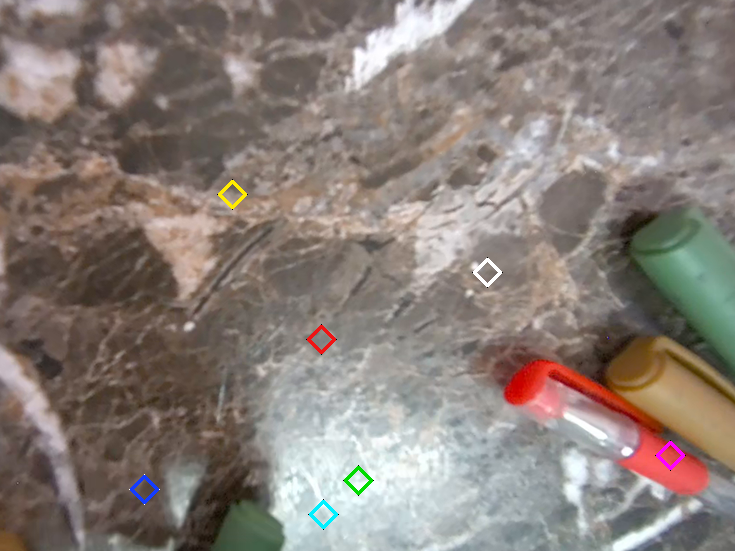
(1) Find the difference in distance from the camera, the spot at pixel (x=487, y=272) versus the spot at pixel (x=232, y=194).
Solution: by 0.029 m
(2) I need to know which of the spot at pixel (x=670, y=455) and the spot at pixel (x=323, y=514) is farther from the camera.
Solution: It would be the spot at pixel (x=670, y=455).
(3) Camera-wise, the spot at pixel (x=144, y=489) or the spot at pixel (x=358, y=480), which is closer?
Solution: The spot at pixel (x=144, y=489).
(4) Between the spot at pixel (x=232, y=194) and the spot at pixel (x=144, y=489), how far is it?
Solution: roughly 0.059 m
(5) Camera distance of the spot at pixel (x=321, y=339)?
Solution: It's roughly 0.099 m from the lens.
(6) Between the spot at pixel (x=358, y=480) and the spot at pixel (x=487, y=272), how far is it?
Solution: They're about 0.053 m apart.
